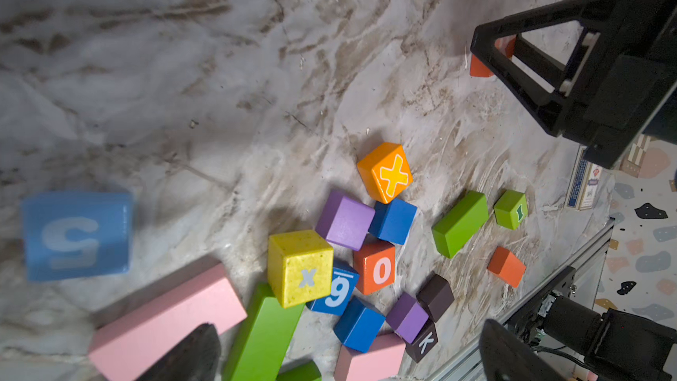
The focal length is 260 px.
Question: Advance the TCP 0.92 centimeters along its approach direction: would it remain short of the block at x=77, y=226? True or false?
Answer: True.

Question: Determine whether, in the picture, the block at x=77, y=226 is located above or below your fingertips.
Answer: Above.

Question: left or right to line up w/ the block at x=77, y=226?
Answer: Left.

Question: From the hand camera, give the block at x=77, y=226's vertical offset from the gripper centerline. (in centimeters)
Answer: 2.8 centimeters up.

